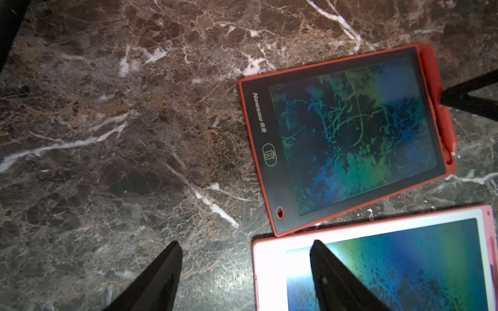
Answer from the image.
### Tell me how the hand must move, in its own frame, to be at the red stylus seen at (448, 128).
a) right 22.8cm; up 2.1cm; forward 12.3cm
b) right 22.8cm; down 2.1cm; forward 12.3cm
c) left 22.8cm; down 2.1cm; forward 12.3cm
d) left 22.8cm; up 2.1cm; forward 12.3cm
a

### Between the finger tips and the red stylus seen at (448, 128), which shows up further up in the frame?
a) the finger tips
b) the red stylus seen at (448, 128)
b

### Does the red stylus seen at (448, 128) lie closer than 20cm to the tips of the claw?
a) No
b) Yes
a

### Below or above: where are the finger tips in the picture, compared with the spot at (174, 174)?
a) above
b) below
b

